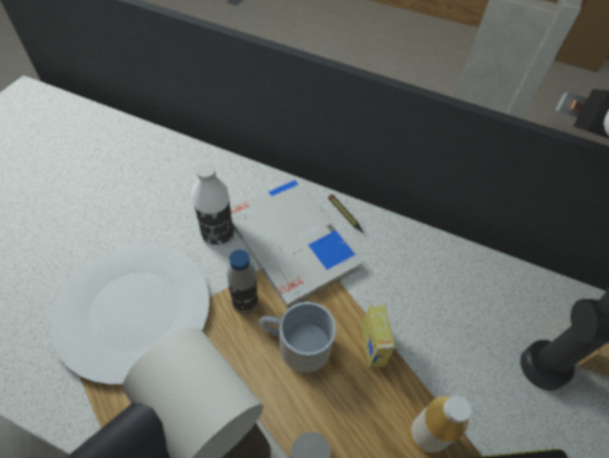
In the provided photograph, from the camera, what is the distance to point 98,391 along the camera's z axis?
2.341 feet

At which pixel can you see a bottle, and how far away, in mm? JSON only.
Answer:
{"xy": [441, 423], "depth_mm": 589}

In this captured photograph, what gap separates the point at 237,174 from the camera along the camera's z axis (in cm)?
98.3

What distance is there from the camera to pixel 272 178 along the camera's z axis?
0.981m

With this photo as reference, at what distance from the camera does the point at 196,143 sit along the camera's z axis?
1.031m

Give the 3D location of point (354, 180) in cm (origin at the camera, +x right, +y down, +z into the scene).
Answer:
(10.5, -10.5, 98.2)

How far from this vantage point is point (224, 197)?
2.538ft

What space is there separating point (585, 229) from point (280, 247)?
55.2cm

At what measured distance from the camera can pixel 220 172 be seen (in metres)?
0.985

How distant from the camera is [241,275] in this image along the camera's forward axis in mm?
701

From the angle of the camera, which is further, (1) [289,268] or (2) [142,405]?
(1) [289,268]

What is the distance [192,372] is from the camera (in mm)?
252

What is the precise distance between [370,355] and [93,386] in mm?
432

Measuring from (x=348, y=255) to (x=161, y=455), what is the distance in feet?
2.072

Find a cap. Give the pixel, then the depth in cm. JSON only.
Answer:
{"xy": [311, 454], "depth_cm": 65.8}

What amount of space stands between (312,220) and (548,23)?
1208 millimetres

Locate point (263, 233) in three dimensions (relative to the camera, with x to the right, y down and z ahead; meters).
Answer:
(-0.078, 0.008, 0.871)
